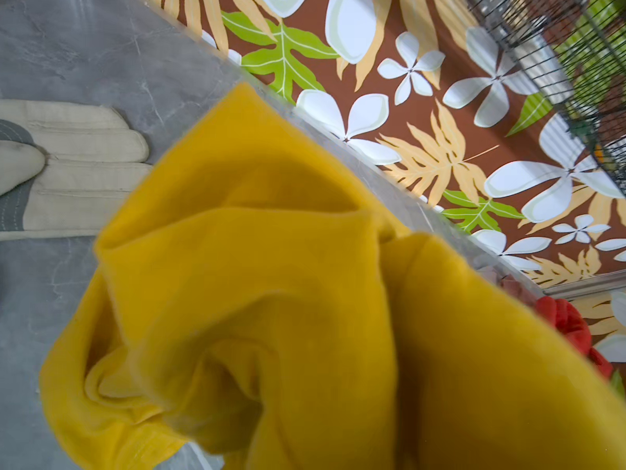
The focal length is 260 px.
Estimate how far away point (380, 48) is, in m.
0.399
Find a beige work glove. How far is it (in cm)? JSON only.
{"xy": [56, 167], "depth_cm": 25.0}
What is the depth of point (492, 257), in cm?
65.1
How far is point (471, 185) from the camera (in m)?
0.552
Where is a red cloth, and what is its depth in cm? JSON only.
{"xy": [557, 310], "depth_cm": 41.1}
